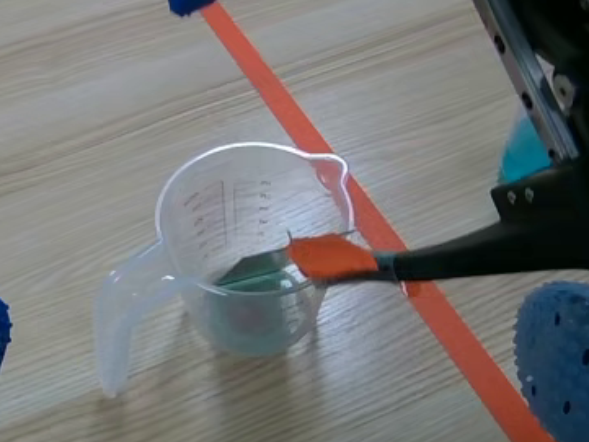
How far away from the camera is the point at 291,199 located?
13.78 inches

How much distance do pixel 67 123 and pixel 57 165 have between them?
0.04 m

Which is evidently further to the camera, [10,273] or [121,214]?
[121,214]

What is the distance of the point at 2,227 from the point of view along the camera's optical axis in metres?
0.40

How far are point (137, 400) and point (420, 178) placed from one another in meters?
0.23

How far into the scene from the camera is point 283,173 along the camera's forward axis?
338 mm

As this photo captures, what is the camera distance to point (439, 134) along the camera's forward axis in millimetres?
469

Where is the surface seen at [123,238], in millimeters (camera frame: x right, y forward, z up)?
(-109, 398, -11)

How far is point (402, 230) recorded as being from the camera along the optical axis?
1.361ft

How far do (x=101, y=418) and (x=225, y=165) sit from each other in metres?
0.15

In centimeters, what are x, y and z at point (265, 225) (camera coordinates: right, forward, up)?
(-1.7, 37.1, -0.3)

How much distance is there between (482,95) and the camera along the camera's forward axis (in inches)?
19.56

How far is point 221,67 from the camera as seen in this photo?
0.50 m

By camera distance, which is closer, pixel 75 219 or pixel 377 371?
pixel 377 371

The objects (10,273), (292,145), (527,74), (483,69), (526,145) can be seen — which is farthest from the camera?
(483,69)

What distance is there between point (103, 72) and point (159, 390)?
27.1cm

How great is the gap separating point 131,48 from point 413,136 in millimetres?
231

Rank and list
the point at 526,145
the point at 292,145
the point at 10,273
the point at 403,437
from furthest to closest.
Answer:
1. the point at 292,145
2. the point at 526,145
3. the point at 10,273
4. the point at 403,437

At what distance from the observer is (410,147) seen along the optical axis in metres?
0.46

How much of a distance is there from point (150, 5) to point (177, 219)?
295 millimetres

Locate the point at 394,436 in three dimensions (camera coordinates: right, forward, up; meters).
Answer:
(0.051, 0.331, -0.112)

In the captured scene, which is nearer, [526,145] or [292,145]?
[526,145]

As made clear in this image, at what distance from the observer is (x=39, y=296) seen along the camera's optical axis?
1.209ft
